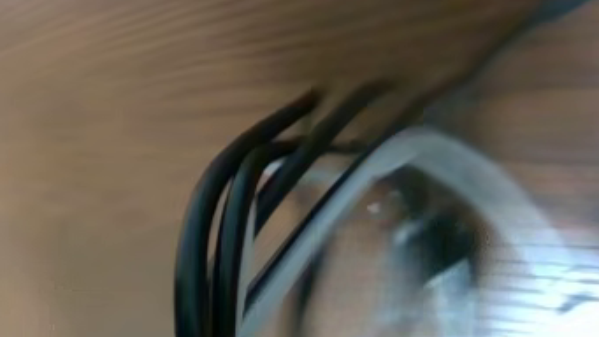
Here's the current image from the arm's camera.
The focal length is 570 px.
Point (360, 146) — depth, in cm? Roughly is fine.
about 25 centimeters
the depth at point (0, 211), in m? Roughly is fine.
about 0.50 meters
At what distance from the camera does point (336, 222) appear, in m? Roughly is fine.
about 0.27 meters
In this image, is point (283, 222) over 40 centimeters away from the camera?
no
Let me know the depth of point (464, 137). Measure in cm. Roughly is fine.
about 22 centimeters
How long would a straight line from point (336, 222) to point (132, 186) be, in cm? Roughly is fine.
about 15 centimeters
